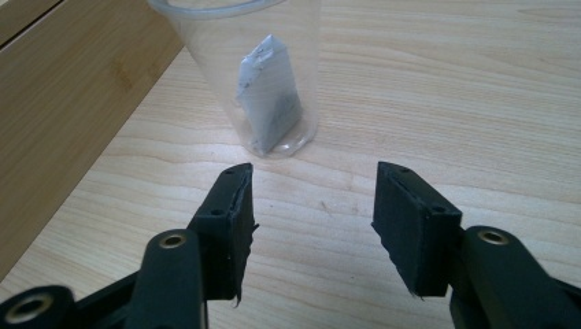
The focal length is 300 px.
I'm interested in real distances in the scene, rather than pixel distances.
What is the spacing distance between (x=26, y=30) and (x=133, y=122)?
7.5cm

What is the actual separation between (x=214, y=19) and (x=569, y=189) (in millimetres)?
176

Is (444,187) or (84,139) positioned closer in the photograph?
(444,187)

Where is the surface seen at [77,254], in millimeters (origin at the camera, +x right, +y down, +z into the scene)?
(-113, 48, 157)

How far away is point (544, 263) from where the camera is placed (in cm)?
12.7

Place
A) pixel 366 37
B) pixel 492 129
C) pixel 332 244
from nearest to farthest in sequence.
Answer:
pixel 332 244 → pixel 492 129 → pixel 366 37

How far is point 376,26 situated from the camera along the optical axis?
23.2 centimetres

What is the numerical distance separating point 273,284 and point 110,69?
16.7 centimetres

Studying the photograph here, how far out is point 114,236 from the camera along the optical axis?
0.526 ft

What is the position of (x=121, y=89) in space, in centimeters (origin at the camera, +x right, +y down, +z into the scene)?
(-11.4, -5.0, 20.0)

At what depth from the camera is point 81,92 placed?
0.573ft

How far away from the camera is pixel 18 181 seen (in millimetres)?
152

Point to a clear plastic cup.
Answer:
(267, 76)

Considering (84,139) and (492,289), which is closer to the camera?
(492,289)

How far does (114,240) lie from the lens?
6.26 inches

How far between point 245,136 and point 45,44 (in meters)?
0.113

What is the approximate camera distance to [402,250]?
0.082 m

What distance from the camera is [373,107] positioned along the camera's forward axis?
7.36 inches
